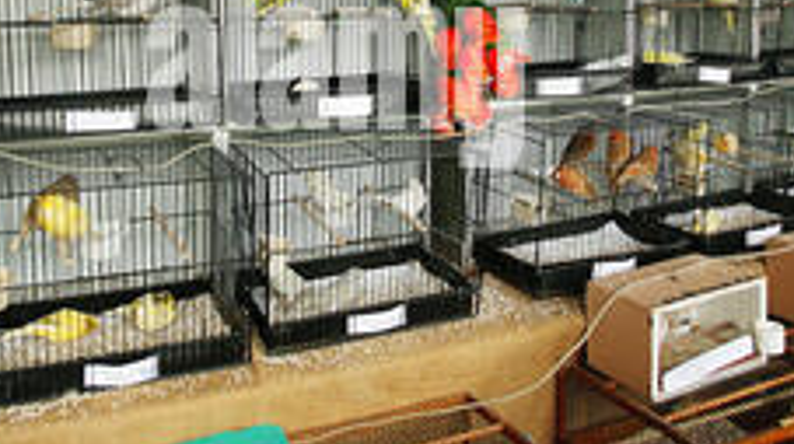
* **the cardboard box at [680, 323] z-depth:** 103 centimetres
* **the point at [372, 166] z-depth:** 144 centimetres
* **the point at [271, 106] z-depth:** 118 centimetres
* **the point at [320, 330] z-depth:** 107 centimetres
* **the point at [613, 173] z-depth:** 141 centimetres
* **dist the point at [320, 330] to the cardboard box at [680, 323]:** 45 centimetres
